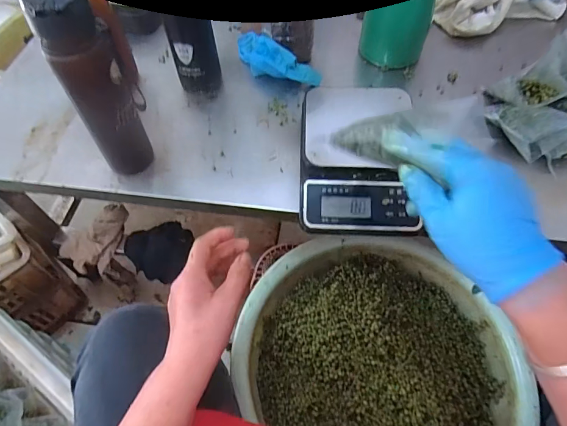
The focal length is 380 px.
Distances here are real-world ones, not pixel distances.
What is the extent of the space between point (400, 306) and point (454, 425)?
0.15 m

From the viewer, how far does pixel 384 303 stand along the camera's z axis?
1.742 feet

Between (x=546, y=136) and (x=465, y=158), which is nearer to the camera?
(x=465, y=158)

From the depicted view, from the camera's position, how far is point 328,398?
1.591ft

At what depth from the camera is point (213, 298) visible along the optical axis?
13.39 inches

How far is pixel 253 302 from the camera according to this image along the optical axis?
54.1 cm

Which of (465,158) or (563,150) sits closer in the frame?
(465,158)

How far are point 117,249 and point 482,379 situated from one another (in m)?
0.64

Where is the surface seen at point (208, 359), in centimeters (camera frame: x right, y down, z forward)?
(-6.3, 12.4, 32.0)

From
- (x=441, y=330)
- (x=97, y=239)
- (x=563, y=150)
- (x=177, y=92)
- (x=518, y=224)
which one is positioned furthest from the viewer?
(x=97, y=239)

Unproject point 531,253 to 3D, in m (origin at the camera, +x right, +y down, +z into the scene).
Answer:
(0.159, 0.026, 0.244)

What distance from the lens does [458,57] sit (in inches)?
25.66

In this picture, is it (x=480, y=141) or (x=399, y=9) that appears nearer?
(x=480, y=141)

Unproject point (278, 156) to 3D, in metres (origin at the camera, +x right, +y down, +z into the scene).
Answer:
(-0.006, -0.080, 0.537)

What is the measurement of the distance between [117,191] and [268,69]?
11.66 inches

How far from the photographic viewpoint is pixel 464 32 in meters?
0.66

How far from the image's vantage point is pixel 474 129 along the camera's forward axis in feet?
1.77

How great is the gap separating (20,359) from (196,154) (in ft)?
1.23

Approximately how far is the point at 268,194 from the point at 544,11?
2.044ft

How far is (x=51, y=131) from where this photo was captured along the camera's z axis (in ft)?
1.87

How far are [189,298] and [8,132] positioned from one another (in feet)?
1.53

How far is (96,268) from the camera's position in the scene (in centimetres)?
74.8

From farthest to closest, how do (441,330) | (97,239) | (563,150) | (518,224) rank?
(97,239), (441,330), (563,150), (518,224)
